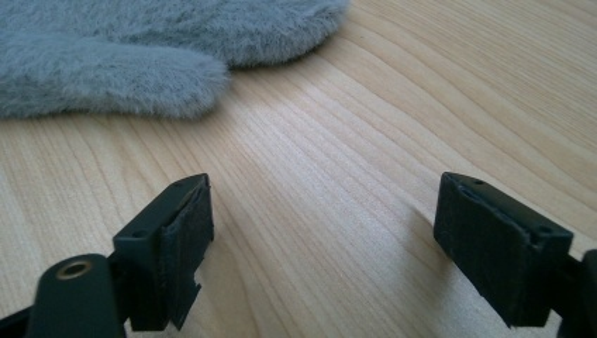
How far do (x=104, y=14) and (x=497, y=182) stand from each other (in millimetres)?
177

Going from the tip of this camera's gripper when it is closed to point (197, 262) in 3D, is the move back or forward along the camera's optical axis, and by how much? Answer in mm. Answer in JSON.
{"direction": "back", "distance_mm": 34}

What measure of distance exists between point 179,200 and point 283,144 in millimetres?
55

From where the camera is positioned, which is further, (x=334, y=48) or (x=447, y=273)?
(x=334, y=48)

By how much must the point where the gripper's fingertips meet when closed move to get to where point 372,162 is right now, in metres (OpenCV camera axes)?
(0.020, -0.011, 0.004)

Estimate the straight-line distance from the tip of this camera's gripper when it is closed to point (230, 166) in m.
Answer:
0.036

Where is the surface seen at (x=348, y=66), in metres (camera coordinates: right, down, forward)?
(0.024, -0.048, 0.141)

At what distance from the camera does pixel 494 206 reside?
6.8cm

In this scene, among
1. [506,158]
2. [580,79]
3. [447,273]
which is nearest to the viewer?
[447,273]

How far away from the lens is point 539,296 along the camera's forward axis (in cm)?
6.1

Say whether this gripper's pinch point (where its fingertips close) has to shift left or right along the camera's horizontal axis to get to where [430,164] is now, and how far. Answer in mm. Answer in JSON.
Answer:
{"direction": "right", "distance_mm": 42}

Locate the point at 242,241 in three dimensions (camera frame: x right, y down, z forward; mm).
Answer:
(-18, 24, 102)

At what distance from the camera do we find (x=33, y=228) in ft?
0.337

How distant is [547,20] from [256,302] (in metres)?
0.198

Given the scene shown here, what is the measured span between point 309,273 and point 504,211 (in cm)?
5.7

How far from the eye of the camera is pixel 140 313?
0.062m

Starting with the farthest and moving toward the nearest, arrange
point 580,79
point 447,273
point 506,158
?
point 580,79
point 506,158
point 447,273

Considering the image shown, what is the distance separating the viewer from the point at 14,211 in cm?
10.6

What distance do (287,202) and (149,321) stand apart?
5.7 centimetres

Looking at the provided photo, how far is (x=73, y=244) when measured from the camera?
101 mm

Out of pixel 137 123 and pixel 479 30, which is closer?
pixel 137 123

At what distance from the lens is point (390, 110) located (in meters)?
0.129

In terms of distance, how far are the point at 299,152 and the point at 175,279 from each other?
6.7 centimetres

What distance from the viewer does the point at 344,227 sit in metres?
0.105

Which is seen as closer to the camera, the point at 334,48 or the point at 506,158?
the point at 506,158

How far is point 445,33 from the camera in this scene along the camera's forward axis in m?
0.154

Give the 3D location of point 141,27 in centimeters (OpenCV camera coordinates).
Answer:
(-6.8, -6.2, 13.2)
